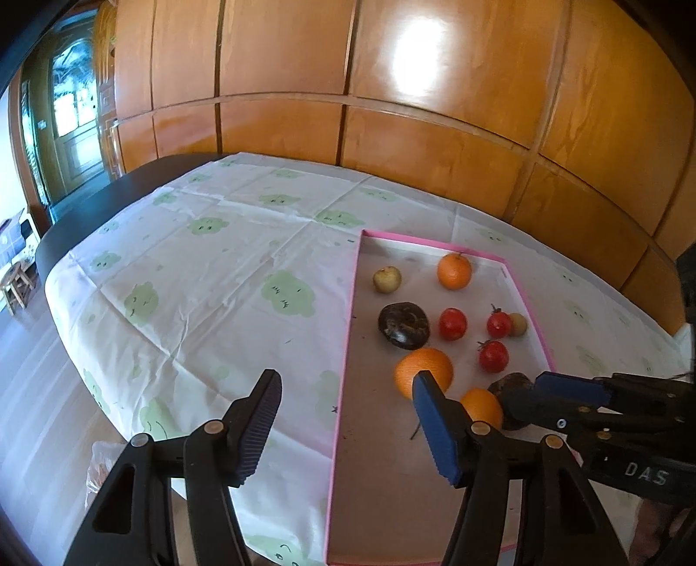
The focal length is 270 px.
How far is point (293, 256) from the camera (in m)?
0.29
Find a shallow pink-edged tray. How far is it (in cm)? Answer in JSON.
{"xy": [392, 510], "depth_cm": 12.9}
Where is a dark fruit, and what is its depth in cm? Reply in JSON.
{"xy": [402, 323], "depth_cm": 20.0}
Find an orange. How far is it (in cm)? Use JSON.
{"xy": [482, 405], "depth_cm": 15.2}
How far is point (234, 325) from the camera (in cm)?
21.9
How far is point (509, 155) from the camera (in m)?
0.38
